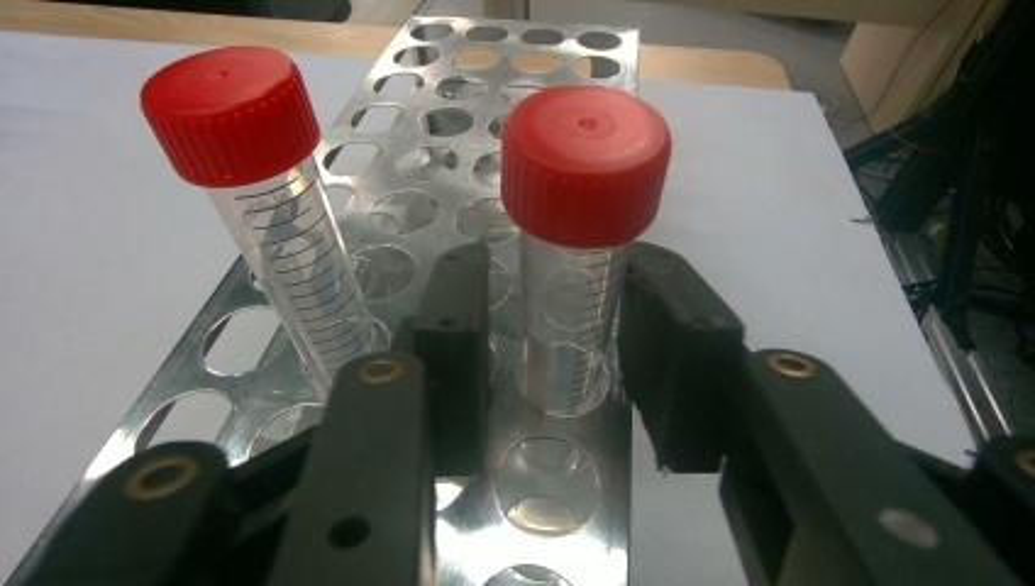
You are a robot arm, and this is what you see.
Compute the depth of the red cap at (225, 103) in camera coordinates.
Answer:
That's 7 centimeters.
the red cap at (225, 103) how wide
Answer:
Around 2 centimeters, I'd say.
